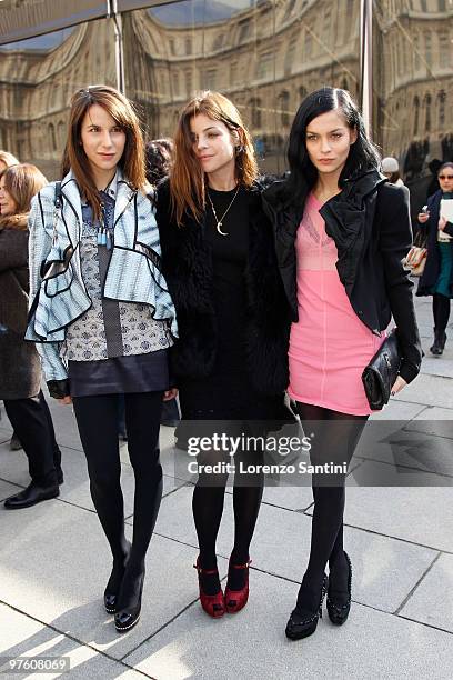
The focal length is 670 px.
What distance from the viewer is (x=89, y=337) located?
2334 millimetres

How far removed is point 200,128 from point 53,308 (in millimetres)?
792

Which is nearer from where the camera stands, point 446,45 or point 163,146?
point 163,146

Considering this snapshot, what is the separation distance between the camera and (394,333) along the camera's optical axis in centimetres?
233

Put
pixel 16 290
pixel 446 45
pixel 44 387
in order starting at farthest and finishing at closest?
pixel 446 45 → pixel 44 387 → pixel 16 290

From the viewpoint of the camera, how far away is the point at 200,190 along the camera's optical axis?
229 cm

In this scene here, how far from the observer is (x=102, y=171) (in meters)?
2.39

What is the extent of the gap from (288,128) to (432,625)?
10.9 metres

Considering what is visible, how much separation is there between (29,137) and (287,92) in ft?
21.5

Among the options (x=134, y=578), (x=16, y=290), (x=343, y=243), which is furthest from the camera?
(x=16, y=290)

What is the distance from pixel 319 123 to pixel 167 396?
44.1 inches

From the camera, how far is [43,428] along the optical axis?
3.61 m

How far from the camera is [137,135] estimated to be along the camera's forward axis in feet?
7.86

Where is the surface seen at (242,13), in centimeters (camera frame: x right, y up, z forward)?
(28, 576, 1179)

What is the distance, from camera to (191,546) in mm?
3035

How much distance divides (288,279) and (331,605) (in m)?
1.23

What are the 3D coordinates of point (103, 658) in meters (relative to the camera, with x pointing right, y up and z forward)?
(-0.43, -1.10, 2.31)

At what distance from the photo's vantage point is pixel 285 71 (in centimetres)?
1184

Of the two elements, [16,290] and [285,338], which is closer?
[285,338]

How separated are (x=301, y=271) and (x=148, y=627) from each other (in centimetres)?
142

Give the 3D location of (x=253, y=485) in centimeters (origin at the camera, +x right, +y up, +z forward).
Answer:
(10, -54, 250)

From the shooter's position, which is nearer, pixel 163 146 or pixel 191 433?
pixel 191 433

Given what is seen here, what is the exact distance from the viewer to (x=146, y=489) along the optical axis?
8.30 ft
